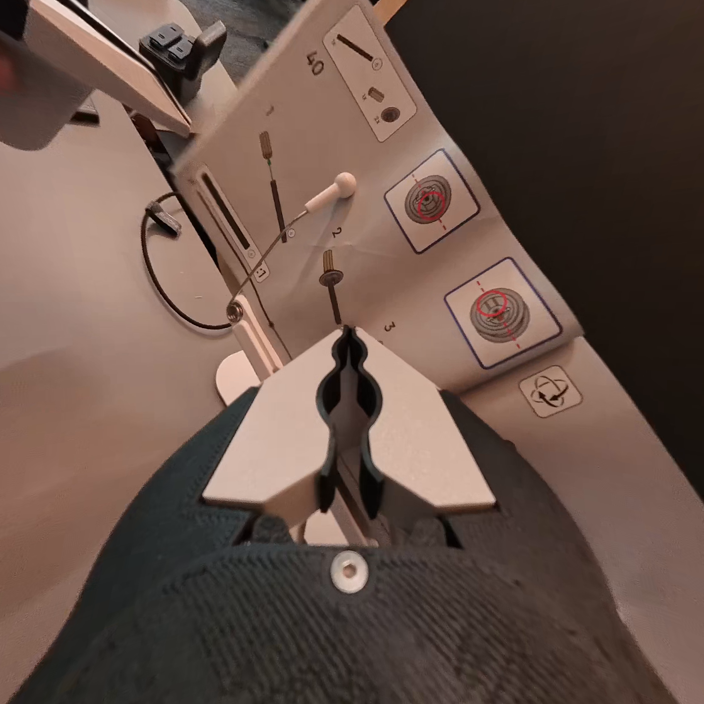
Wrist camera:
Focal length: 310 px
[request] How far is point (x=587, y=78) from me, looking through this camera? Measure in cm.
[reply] 11.8
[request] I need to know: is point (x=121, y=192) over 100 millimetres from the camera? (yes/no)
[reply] Yes.
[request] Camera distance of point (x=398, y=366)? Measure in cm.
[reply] 10.5
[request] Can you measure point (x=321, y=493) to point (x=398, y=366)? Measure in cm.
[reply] 4.9
